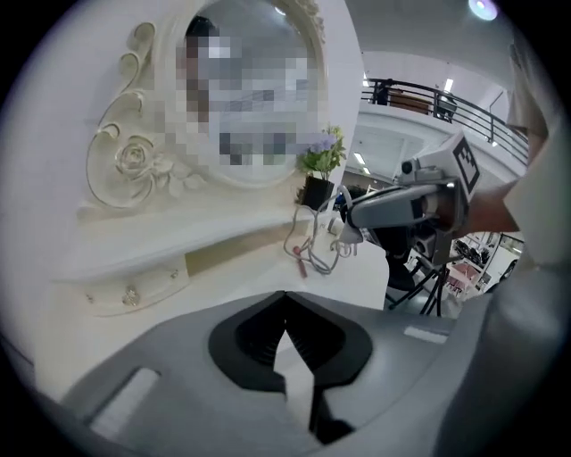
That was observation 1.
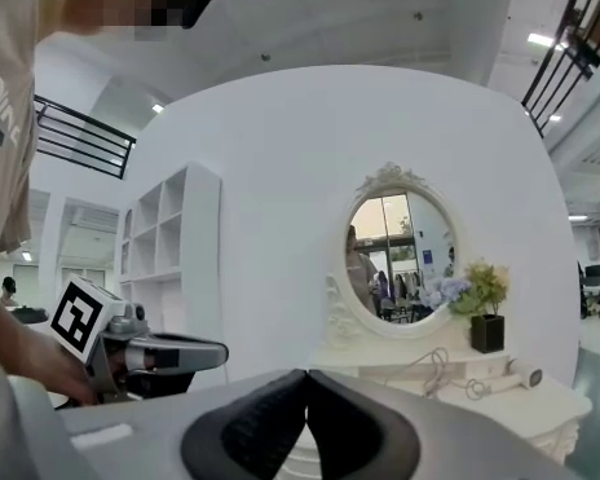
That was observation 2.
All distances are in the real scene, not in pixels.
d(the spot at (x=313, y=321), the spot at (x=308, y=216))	50.9 cm
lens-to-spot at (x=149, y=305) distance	127.0 cm
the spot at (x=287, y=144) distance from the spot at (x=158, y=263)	106.3 cm
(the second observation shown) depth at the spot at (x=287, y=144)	114.9 cm
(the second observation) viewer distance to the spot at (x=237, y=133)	138.2 cm
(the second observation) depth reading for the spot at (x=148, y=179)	190.8 cm
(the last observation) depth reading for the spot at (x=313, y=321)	85.0 cm
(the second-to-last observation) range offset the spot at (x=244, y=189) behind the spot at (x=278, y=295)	22.8 cm
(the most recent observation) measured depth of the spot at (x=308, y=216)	98.0 cm
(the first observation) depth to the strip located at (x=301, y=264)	33.5 cm
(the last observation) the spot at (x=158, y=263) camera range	106.8 cm
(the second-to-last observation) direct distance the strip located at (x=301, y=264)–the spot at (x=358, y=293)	15.7 cm
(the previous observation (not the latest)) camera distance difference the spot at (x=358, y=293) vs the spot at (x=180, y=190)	6.5 cm
